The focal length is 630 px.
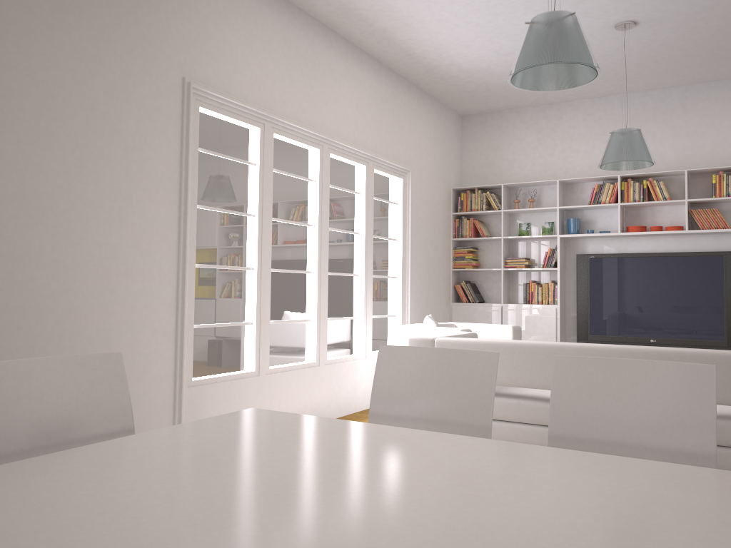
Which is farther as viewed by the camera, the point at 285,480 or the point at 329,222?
the point at 329,222

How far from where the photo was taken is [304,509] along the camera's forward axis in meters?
1.18

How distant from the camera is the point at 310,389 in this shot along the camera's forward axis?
17.5 ft

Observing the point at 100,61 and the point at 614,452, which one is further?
the point at 100,61

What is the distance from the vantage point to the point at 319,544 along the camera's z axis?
1012 millimetres

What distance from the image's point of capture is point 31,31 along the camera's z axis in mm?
3255

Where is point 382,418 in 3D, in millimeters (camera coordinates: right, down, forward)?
(64, 582, 2334)

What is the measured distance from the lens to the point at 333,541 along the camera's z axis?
103 centimetres

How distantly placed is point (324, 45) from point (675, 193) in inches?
166

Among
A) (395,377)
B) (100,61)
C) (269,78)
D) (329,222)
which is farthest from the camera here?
(329,222)

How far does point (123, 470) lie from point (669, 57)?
6.52m

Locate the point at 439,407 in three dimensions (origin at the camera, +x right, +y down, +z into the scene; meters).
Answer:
(0.26, 0.52, 2.25)

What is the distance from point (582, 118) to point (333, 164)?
3562 millimetres

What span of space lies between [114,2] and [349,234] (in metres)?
2.94

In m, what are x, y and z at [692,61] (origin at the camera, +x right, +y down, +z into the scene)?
(3.29, -2.01, 6.37)

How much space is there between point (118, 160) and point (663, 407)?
3.13m

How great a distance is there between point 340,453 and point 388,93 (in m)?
5.53

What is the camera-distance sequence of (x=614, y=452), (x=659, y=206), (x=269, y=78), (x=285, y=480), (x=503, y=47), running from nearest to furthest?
(x=285, y=480) < (x=614, y=452) < (x=269, y=78) < (x=503, y=47) < (x=659, y=206)

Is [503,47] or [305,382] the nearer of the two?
[305,382]

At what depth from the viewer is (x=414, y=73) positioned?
684 cm

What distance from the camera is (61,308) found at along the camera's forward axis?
338 centimetres

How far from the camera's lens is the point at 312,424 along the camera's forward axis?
1.93 meters

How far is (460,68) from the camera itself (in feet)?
21.9
